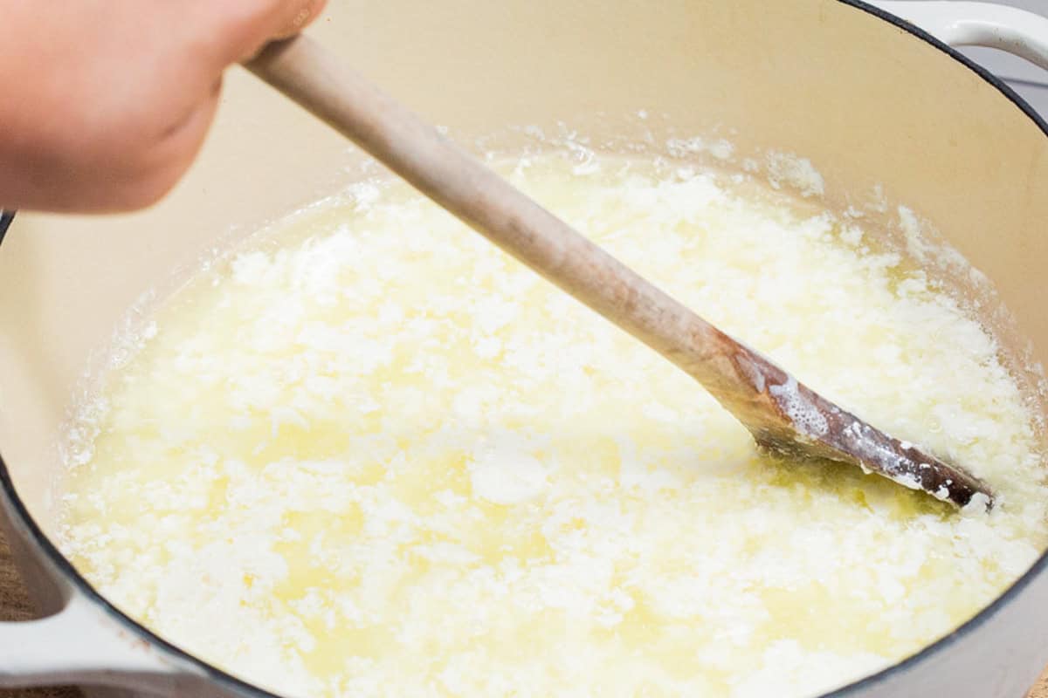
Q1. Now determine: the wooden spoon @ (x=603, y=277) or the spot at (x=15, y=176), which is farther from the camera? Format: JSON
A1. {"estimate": "wooden spoon @ (x=603, y=277)"}

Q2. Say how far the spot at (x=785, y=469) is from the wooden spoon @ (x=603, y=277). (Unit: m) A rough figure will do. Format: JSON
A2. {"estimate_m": 0.11}

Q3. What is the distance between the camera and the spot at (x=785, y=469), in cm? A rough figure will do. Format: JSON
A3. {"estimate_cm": 54}

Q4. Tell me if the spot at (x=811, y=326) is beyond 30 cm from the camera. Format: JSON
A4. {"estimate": true}

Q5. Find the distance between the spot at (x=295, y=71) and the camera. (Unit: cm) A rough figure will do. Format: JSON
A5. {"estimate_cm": 39}

